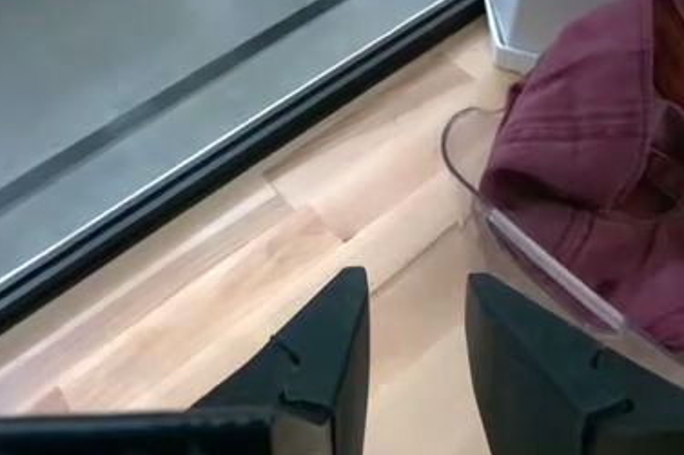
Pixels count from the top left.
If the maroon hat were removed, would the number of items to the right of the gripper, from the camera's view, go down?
yes
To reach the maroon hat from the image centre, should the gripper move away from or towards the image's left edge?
away from
